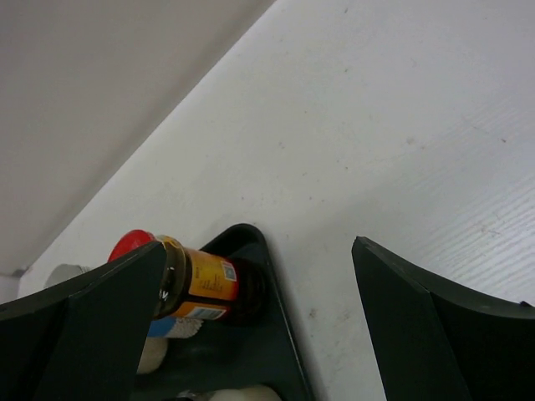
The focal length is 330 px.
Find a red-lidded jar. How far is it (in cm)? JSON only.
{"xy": [205, 286], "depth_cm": 26.4}
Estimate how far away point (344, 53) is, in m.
0.36
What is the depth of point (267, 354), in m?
0.30
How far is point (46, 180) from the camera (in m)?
0.65
